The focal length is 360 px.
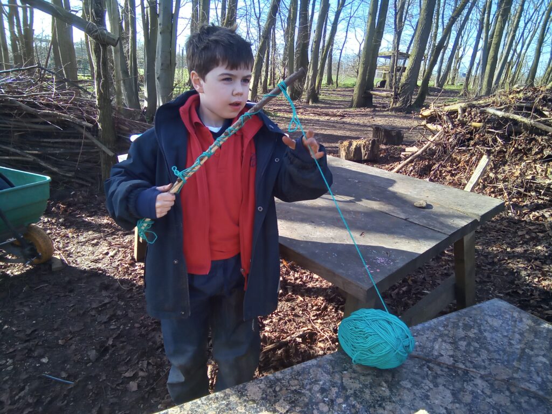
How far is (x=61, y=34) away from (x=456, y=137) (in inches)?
373

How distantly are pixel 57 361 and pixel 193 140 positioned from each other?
197 centimetres

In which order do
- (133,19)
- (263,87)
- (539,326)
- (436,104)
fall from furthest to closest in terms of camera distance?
1. (263,87)
2. (133,19)
3. (436,104)
4. (539,326)

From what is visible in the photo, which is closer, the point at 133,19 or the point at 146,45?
the point at 146,45

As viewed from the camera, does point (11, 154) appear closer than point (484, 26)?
Yes

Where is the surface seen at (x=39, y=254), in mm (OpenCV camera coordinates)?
(-2200, 444, 3334)

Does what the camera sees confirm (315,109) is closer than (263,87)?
Yes

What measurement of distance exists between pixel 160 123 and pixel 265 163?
504 millimetres

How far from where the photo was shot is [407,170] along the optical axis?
6.02m

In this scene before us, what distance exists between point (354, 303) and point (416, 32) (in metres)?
13.7

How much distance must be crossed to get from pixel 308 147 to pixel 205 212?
541 mm

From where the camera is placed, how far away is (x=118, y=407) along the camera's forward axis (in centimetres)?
221

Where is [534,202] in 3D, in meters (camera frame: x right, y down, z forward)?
(3.34, -0.05, 4.62)

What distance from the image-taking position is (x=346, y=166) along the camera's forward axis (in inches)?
147

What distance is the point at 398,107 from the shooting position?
13.6 metres

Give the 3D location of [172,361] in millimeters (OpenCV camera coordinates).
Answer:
(-528, 788, 1821)

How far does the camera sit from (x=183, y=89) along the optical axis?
8602 mm

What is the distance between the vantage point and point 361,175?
3.46m

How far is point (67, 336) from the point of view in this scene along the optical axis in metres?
2.69

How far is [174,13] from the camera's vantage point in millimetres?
7820

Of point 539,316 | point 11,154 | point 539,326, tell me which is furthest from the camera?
point 11,154

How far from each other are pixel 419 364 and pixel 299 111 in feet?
40.5

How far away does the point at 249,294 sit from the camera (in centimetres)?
170
